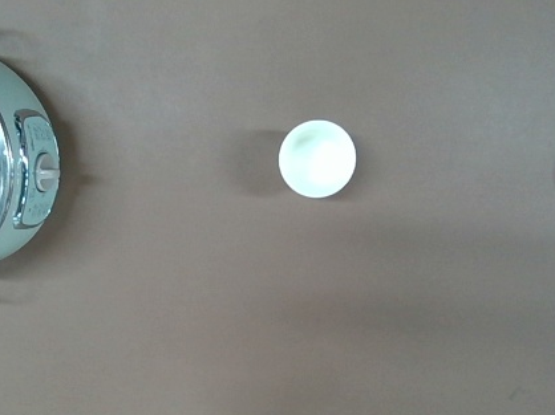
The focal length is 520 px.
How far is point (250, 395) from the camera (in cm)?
66.0
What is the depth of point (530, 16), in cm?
56.0
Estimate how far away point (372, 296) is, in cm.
62.9
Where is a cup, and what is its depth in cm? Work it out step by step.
Location: (317, 158)
Endpoints: (317, 119), (317, 198)
Apparent size = 198 − 119 = 79 px
Physical size ≈ 7.8 cm
Depth = focal length × physical size / apparent size = 520 × 7.8 / 79 = 51.3 cm
